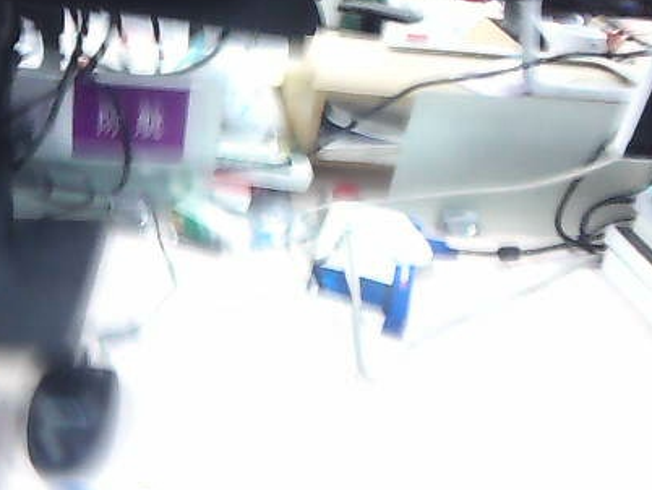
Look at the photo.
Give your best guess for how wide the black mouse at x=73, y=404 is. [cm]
5.5
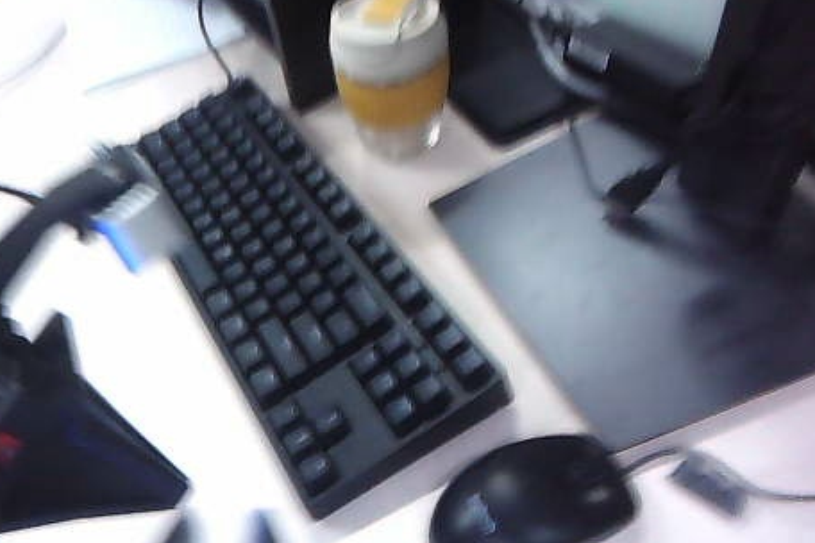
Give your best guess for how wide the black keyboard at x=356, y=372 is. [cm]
13.2
